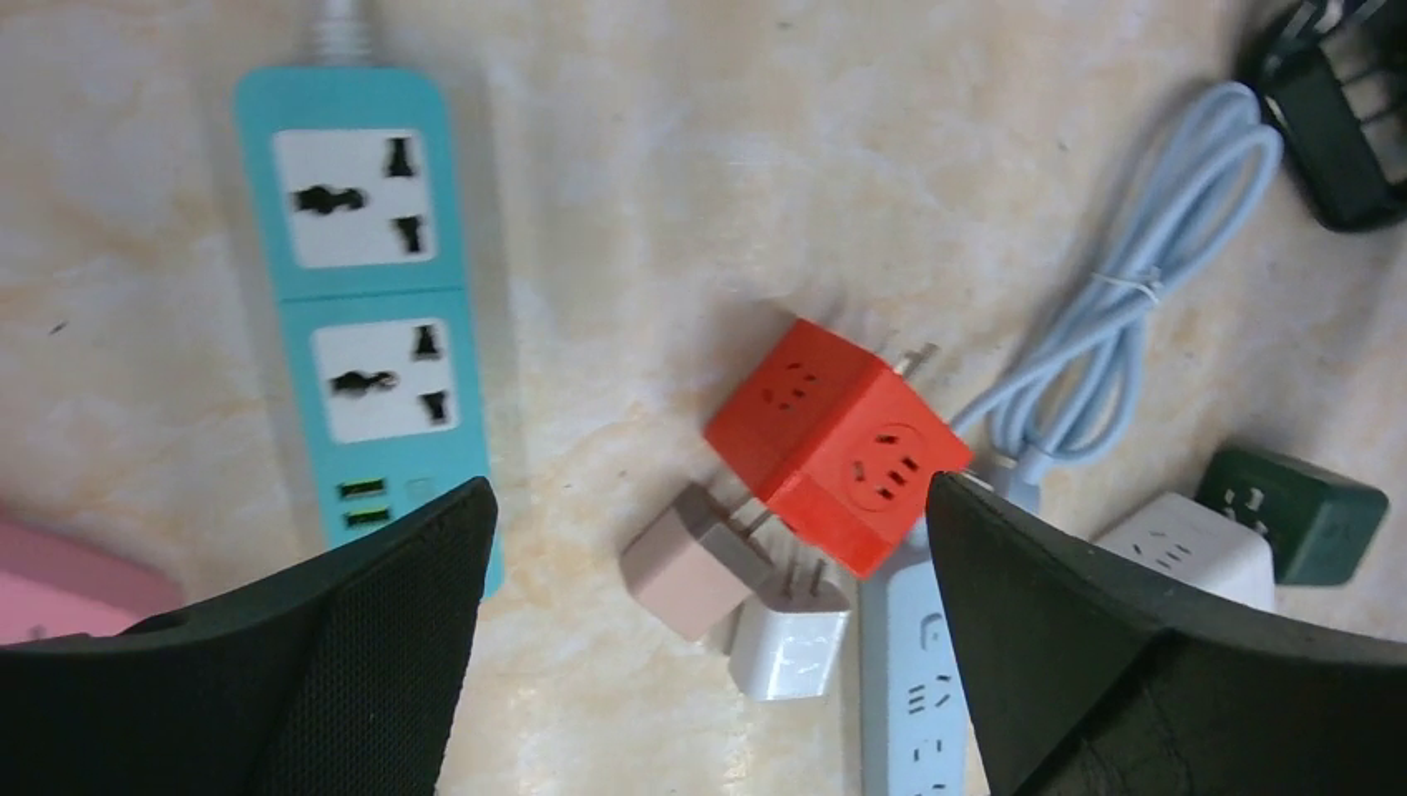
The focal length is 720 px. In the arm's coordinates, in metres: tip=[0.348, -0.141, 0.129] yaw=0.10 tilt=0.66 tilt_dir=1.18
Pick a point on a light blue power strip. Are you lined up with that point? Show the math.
Light blue power strip: at (344, 125)
Spot straight below the gripper: (603, 363)
Error right in the image ≈ -0.070 m
Error up in the image ≈ 0.075 m
Image right, in the arm's axes = (cos(yaw), sin(yaw)) = (cos(0.10), sin(0.10)) = (0.995, 0.100)
Image up, in the arm's axes = (-sin(yaw), cos(yaw)) = (-0.100, 0.995)
Move = error right × image right + error up × image up = -0.070 × (0.995, 0.100) + 0.075 × (-0.100, 0.995) = (-0.077, 0.068) m
New position = tip + move = (0.348, -0.141) + (-0.077, 0.068) = (0.271, -0.073) m
Distance to move = √((-0.077)² + 0.068²) = 0.103 m
Lined up (within 0.02 m)? 0.103 ≥ 0.02, so no
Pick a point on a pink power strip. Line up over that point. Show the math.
Pink power strip: at (75, 589)
Spot straight below the gripper: (603, 363)
Error right in the image ≈ -0.153 m
Error up in the image ≈ -0.045 m
Image right, in the arm's axes = (cos(yaw), sin(yaw)) = (cos(0.10), sin(0.10)) = (0.995, 0.100)
Image up, in the arm's axes = (-sin(yaw), cos(yaw)) = (-0.100, 0.995)
Move = error right × image right + error up × image up = -0.153 × (0.995, 0.100) + (-0.045) × (-0.100, 0.995) = (-0.148, -0.060) m
New position = tip + move = (0.348, -0.141) + (-0.148, -0.060) = (0.200, -0.201) m
Distance to move = √((-0.148)² + (-0.060)²) = 0.160 m
Lined up to begin with (within 0.02 m)? 0.160 ≥ 0.02, so no
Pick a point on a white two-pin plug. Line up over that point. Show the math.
White two-pin plug: at (793, 621)
Spot straight below the gripper: (603, 363)
Error right in the image ≈ 0.068 m
Error up in the image ≈ -0.105 m
Image right, in the arm's axes = (cos(yaw), sin(yaw)) = (cos(0.10), sin(0.10)) = (0.995, 0.100)
Image up, in the arm's axes = (-sin(yaw), cos(yaw)) = (-0.100, 0.995)
Move = error right × image right + error up × image up = 0.068 × (0.995, 0.100) + (-0.105) × (-0.100, 0.995) = (0.078, -0.098) m
New position = tip + move = (0.348, -0.141) + (0.078, -0.098) = (0.426, -0.239) m
Distance to move = √(0.078² + (-0.098)²) = 0.125 m
Lined up to begin with (within 0.02 m)? 0.125 ≥ 0.02, so no
